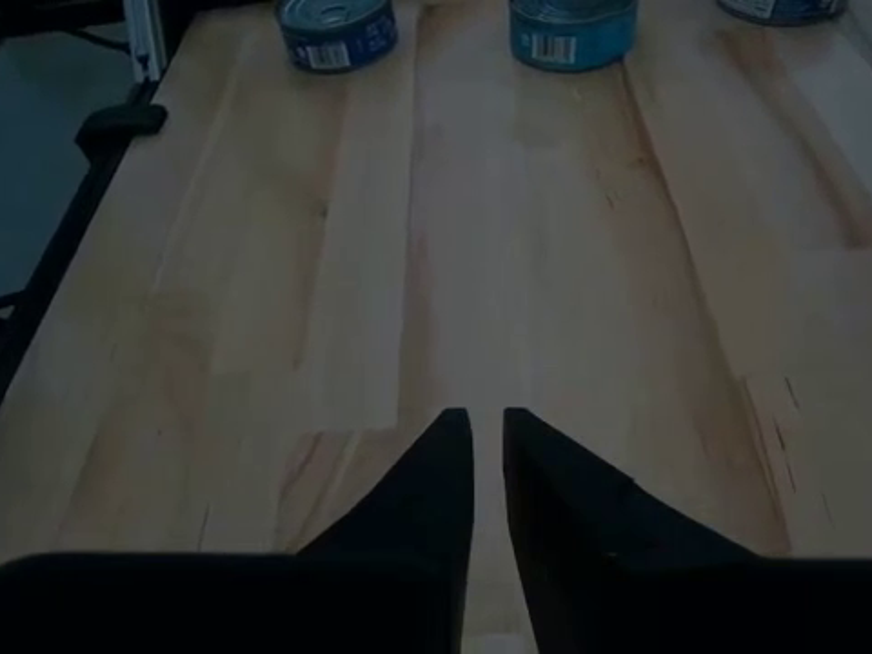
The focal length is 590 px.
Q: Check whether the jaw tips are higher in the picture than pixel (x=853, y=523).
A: yes
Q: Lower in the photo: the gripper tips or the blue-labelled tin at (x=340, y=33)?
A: the gripper tips
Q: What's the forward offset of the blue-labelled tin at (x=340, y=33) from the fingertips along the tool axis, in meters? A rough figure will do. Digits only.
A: 0.35
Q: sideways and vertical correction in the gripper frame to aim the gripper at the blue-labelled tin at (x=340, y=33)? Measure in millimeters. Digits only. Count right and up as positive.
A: (-74, 104)
